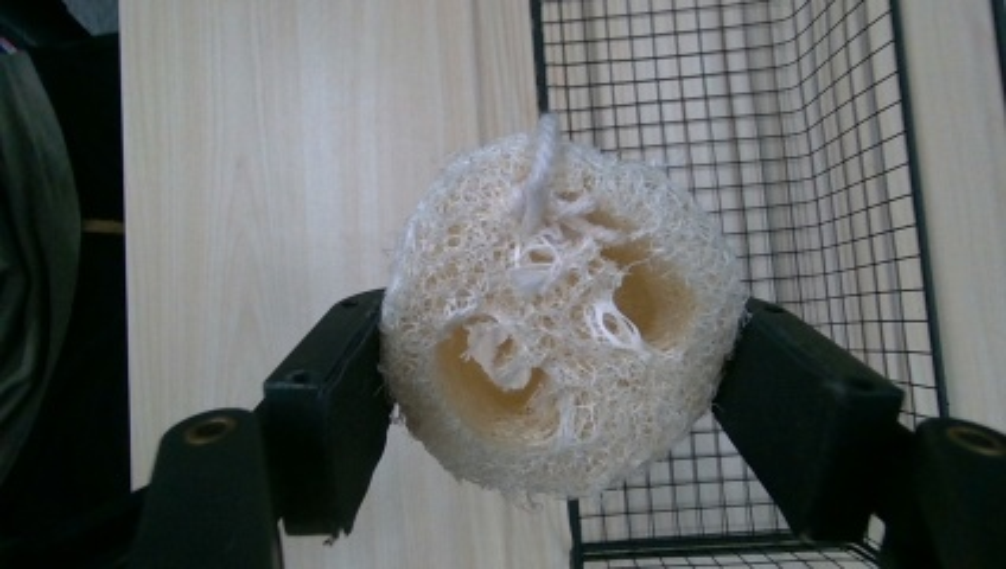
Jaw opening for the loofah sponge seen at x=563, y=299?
2.2 inches
